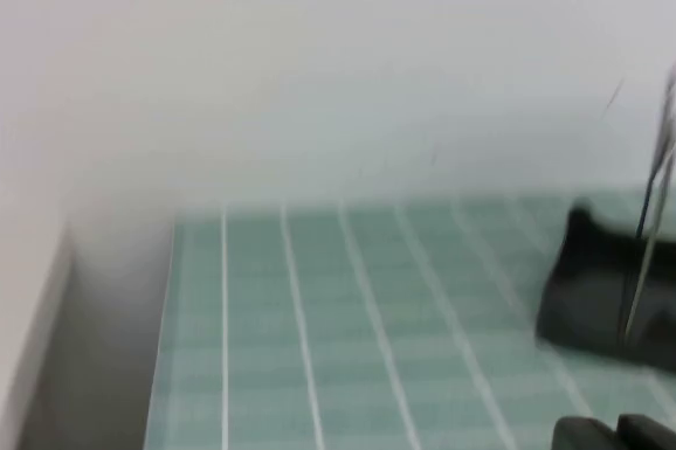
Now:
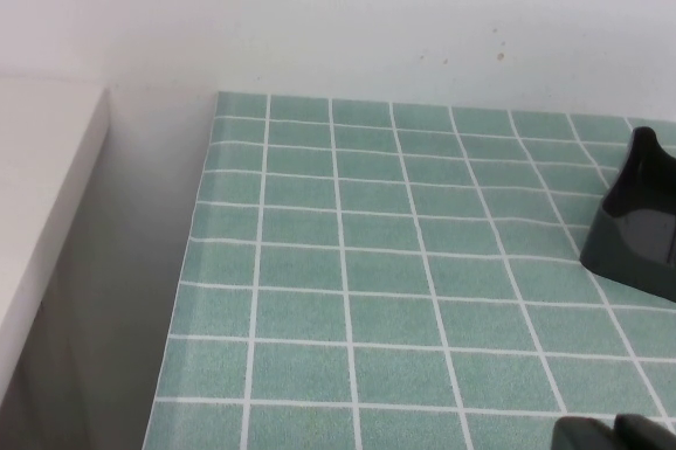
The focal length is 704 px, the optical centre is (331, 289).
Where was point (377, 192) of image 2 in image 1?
[336, 296]
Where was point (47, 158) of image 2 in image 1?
[15, 299]
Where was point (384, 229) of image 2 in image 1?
[345, 335]
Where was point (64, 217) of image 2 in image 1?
[37, 357]
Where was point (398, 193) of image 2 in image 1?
[356, 294]
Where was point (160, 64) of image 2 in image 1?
[119, 191]
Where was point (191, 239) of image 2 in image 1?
[159, 370]
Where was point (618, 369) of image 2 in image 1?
hidden
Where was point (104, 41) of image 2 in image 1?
[62, 177]
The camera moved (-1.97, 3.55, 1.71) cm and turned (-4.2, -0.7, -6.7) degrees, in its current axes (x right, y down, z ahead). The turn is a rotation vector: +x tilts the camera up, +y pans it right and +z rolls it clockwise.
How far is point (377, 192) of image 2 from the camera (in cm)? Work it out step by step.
In image 1: (336, 296)
Lens distortion: small
Corrected for the turn = (336, 296) rotated by (4.2, 0.7, 6.7) degrees = (347, 245)
Shift in y = 245 - 192 = 53 px
Pixels from centre = 245 - 289 = -44 px
Depth = (focal length * move down - pixels from centre * move ahead) / shift = (704 * 3.55 - (-44) * 1.71) / 53 = (2499.2 - (-75.24)) / 53 = 2574.44 / 53 = 48.6 cm
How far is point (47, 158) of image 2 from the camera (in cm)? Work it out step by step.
In image 1: (15, 299)
Lens distortion: small
Corrected for the turn = (15, 299) rotated by (4.2, 0.7, 6.7) degrees = (28, 211)
Shift in y = 211 - 158 = 53 px
Pixels from centre = 211 - 289 = -78 px
Depth = (focal length * move down - pixels from centre * move ahead) / shift = (704 * 3.55 - (-78) * 1.71) / 53 = (2499.2 - (-133.38)) / 53 = 2632.58 / 53 = 49.7 cm
